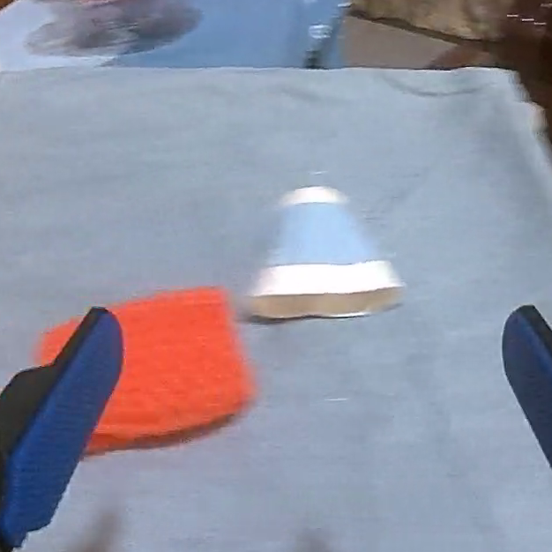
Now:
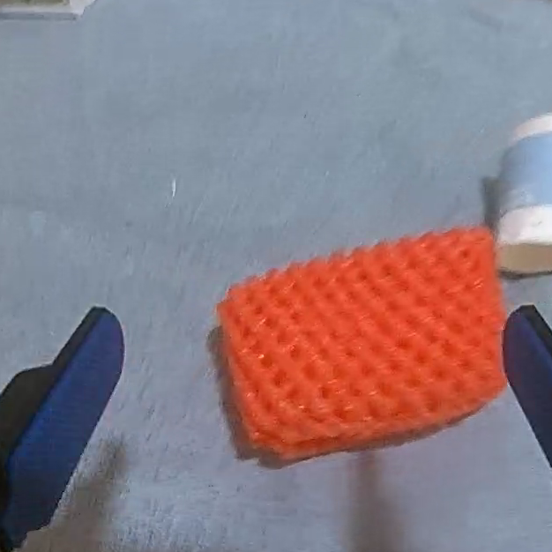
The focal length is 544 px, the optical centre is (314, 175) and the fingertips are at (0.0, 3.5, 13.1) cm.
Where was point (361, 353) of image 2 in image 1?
[134, 377]
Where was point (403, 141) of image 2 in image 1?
[212, 209]
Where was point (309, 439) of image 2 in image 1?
[91, 437]
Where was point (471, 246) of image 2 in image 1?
[211, 298]
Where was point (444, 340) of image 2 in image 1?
[191, 369]
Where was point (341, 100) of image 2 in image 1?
[169, 176]
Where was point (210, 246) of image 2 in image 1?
[56, 302]
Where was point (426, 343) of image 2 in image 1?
[179, 371]
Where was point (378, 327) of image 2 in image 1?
[148, 359]
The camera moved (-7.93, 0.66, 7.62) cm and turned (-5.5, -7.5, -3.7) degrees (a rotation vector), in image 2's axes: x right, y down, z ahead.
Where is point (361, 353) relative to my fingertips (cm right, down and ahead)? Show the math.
Same point in image 1: (134, 377)
Lens distortion: too large to triangulate
Depth ~ 17.3 cm
Right of the camera ~ 1.6 cm
Down from the camera ~ 5.9 cm
Offset = (right, down, depth) - fingertips = (1.6, 5.9, 17.3) - (0.0, 3.5, 13.1) = (1.6, 2.4, 4.2) cm
Between the fingers? no
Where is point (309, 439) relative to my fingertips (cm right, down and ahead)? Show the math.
Same point in image 1: (91, 437)
Lens distortion: too large to triangulate
Depth ~ 16.0 cm
Right of the camera ~ -0.1 cm
Down from the camera ~ 8.5 cm
Offset = (right, down, depth) - fingertips = (-0.1, 8.5, 16.0) - (0.0, 3.5, 13.1) = (-0.1, 5.0, 2.9) cm
Between the fingers? no
